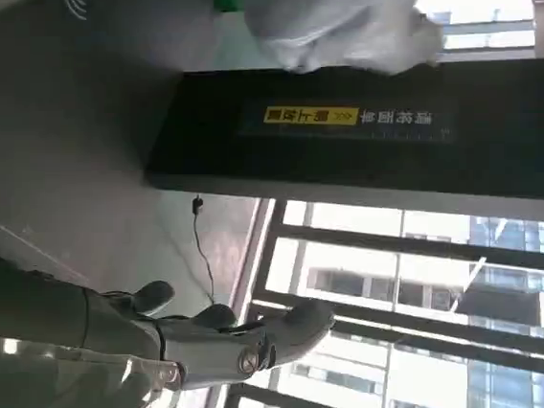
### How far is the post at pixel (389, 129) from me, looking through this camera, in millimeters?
378mm.

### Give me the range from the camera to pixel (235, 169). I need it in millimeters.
400mm.

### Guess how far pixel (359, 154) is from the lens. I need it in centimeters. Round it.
37cm.

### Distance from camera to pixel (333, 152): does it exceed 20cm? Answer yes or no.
Yes.

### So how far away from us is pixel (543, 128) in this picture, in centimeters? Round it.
34cm.

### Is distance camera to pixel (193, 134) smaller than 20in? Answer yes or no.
Yes.

